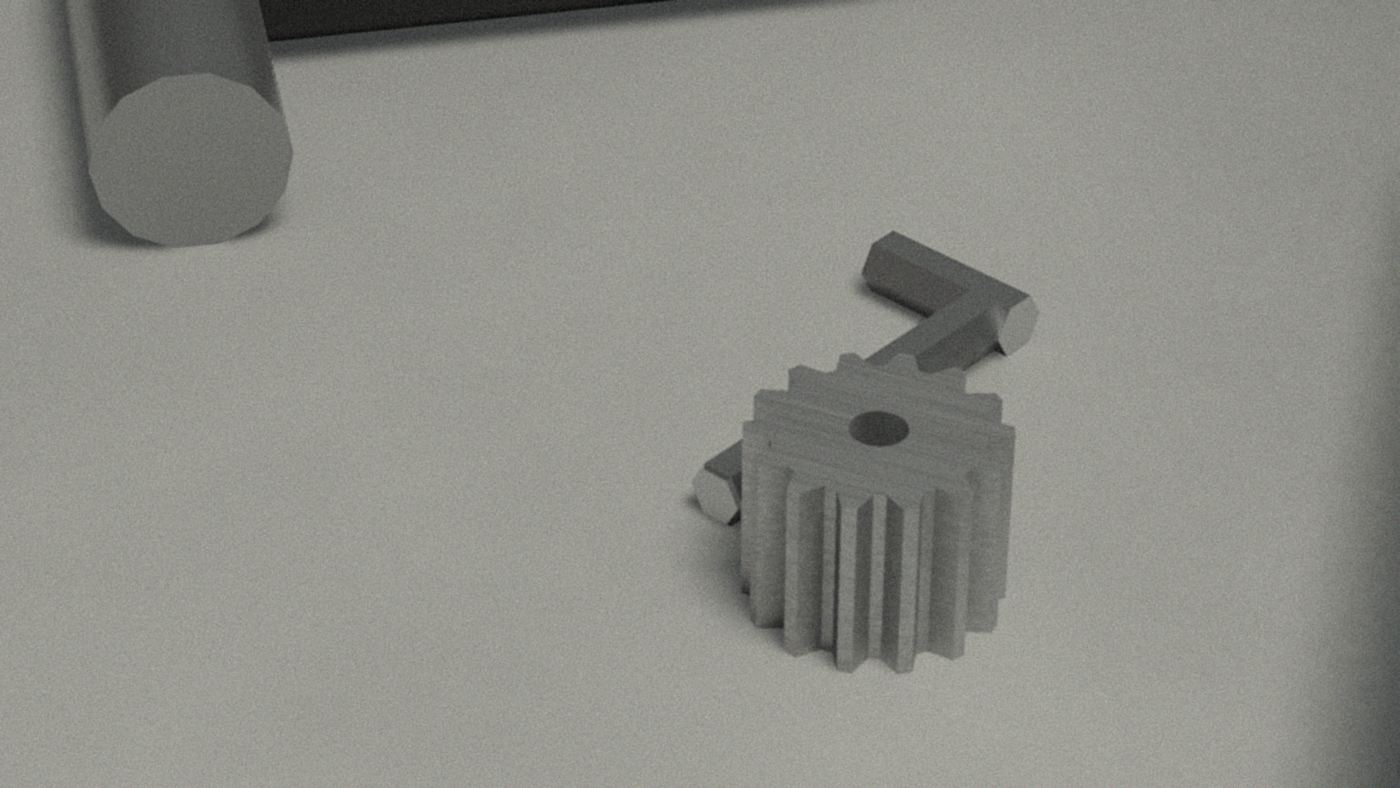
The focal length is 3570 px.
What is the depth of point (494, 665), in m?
0.41
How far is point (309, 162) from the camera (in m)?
0.50
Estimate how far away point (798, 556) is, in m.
0.40
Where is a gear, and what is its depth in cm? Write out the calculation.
Location: (876, 511)
Opposite edges: (876, 658), (879, 366)
Size in the image = √((879 - 876)² + (658 - 366)²) = 292 px
True size ≈ 3.4 cm
Distance from the camera = focal length · true size / size in the image = 3570 · 3.4 / 292 = 41.6 cm
